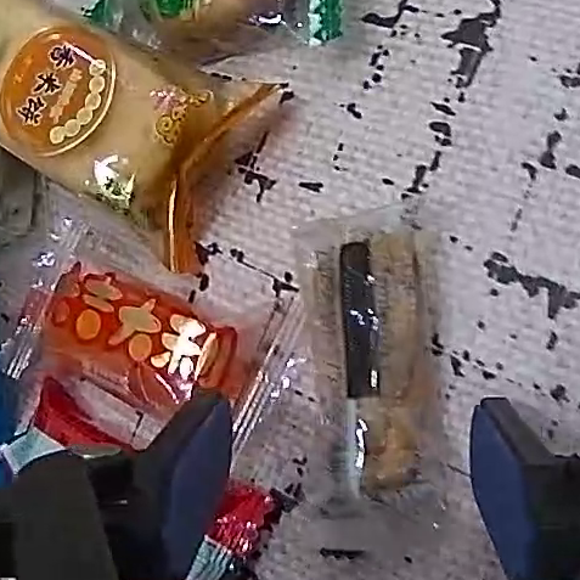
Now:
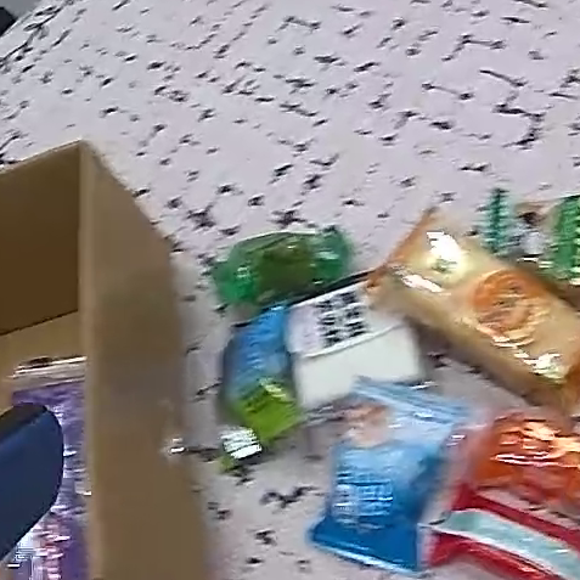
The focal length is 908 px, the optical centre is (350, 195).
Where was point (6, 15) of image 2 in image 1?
out of view
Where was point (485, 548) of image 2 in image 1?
hidden
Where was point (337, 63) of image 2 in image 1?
out of view
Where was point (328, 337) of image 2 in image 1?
out of view
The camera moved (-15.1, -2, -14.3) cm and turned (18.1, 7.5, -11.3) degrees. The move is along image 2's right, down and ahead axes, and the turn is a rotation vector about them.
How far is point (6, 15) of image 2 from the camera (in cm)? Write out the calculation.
Match in image 1: out of view, so can't triangulate
Depth by eye ~ 136.6 cm
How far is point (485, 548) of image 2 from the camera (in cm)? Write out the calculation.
Match in image 1: hidden, so can't triangulate
Depth by eye ~ 28.8 cm
